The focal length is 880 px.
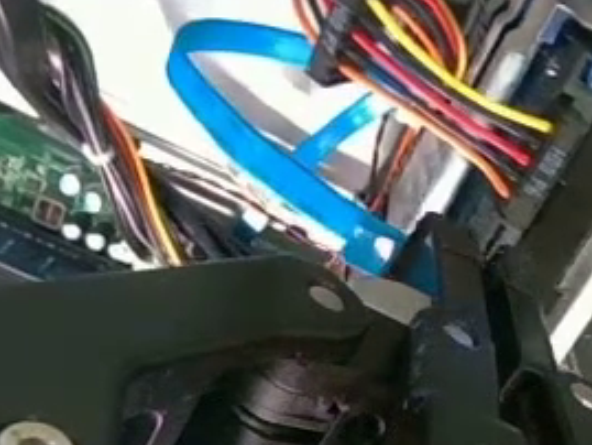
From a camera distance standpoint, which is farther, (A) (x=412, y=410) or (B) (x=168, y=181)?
(B) (x=168, y=181)

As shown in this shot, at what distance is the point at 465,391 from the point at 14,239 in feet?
0.868

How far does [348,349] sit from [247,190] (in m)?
0.176

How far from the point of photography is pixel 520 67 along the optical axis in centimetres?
17.4

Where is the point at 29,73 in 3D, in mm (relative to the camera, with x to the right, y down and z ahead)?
(-69, -38, 247)

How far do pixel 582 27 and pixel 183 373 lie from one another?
118 mm

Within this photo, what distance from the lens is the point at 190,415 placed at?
0.102 metres

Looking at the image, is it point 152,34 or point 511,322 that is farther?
point 152,34

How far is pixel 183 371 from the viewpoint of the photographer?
9.1cm

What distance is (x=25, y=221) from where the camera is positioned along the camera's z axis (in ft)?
1.134

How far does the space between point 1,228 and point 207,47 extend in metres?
0.169

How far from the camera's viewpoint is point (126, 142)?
0.277m

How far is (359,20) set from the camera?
6.85 inches

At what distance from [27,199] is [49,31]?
10.3 cm

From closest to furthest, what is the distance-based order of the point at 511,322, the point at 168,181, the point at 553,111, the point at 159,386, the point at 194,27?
the point at 159,386
the point at 511,322
the point at 553,111
the point at 194,27
the point at 168,181

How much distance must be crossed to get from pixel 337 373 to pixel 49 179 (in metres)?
0.253

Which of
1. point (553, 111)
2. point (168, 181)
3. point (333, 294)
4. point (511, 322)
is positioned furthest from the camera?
point (168, 181)

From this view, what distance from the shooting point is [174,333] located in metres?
0.092

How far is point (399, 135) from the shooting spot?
0.261 m

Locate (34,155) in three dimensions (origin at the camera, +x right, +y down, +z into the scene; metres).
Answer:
(-0.095, -0.023, 0.340)

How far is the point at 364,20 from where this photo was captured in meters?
0.174

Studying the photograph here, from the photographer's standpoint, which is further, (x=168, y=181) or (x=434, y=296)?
(x=168, y=181)

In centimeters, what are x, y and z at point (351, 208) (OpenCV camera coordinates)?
(1.1, -0.2, 16.5)
